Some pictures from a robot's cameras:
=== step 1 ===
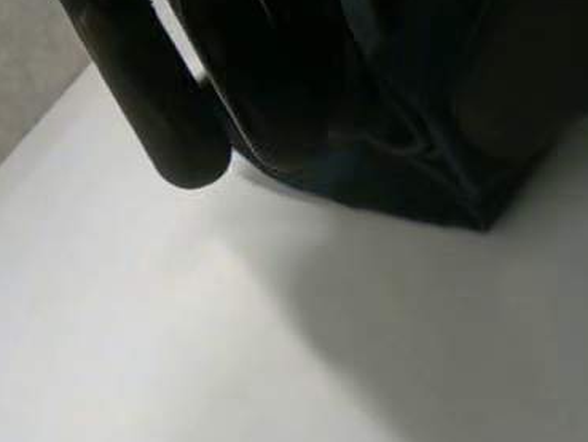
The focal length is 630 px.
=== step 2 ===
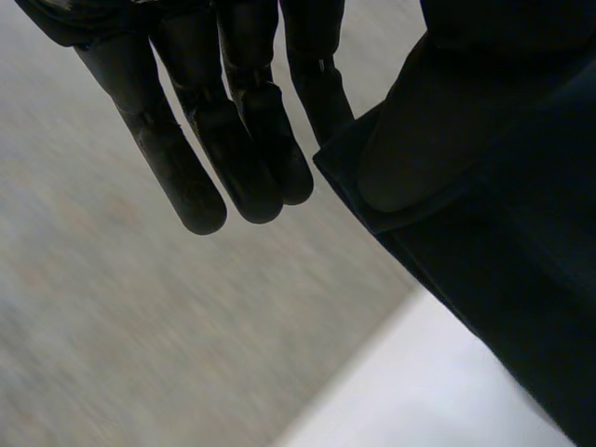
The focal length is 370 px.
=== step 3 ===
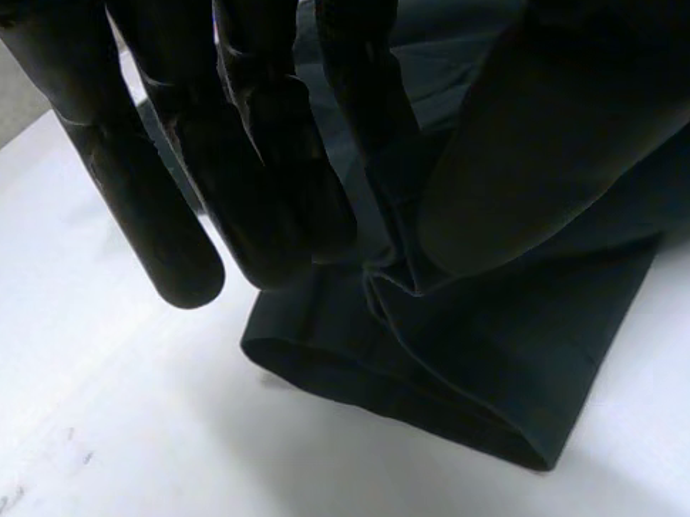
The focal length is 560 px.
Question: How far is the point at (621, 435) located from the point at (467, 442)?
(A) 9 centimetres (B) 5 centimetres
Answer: (B) 5 centimetres

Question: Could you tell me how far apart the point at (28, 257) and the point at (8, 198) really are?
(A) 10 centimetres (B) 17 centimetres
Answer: (B) 17 centimetres

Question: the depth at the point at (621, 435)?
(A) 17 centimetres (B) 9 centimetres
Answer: (A) 17 centimetres

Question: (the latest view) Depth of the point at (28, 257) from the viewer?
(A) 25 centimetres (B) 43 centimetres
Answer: (B) 43 centimetres

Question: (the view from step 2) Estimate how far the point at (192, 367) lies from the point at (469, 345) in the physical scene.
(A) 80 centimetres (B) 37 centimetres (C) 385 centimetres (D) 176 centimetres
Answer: (B) 37 centimetres

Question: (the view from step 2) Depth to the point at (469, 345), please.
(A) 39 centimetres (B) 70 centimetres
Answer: (A) 39 centimetres

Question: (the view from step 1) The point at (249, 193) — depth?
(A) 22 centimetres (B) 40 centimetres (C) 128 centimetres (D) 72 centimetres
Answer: (A) 22 centimetres

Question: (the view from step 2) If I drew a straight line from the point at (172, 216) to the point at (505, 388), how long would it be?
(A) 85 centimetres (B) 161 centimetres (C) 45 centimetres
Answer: (C) 45 centimetres

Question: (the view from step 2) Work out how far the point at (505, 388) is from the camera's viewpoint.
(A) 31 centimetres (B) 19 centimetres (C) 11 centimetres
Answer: (A) 31 centimetres

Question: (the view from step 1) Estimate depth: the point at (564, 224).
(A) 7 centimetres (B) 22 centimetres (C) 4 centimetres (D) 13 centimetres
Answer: (D) 13 centimetres

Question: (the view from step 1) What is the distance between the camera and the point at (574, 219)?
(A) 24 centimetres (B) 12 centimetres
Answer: (B) 12 centimetres

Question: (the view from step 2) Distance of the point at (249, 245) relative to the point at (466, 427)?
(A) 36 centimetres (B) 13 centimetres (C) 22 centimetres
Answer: (A) 36 centimetres

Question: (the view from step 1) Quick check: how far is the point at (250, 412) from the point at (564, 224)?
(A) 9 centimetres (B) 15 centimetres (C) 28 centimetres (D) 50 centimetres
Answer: (A) 9 centimetres

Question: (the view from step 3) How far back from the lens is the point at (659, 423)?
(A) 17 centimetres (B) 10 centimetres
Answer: (A) 17 centimetres

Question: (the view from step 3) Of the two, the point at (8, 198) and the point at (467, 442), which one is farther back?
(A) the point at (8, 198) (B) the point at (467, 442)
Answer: (A) the point at (8, 198)

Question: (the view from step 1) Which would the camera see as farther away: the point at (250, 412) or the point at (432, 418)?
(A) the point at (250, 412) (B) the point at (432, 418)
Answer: (A) the point at (250, 412)

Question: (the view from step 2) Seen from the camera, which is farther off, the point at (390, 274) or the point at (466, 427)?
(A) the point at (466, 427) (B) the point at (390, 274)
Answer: (B) the point at (390, 274)

